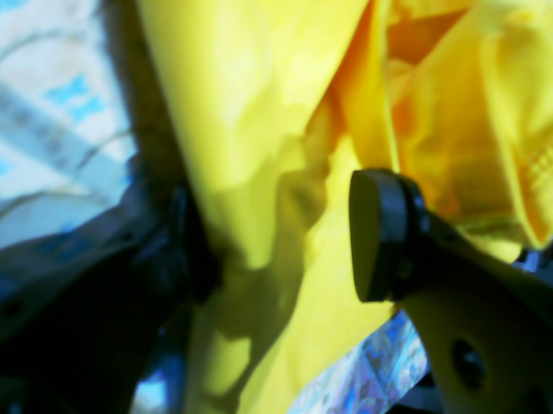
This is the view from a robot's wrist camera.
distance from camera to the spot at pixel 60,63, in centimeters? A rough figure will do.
around 9 cm
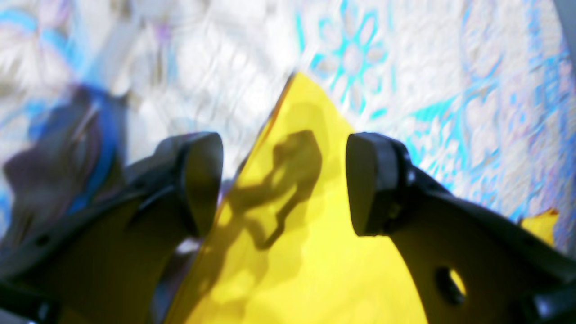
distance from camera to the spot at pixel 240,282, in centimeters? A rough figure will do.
around 13 cm
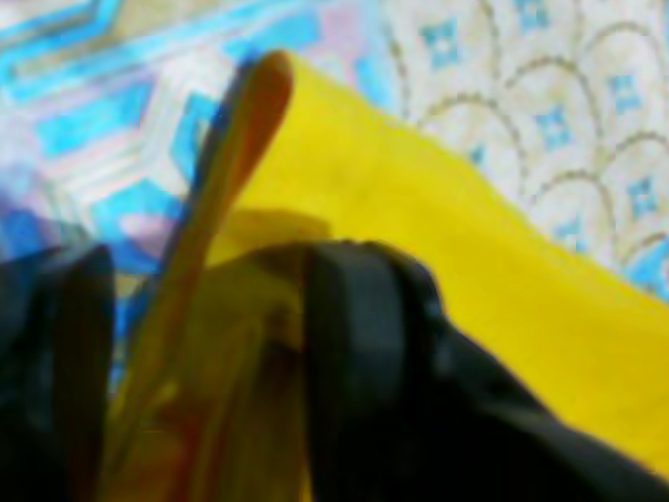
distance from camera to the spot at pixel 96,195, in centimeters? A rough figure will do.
around 12 cm
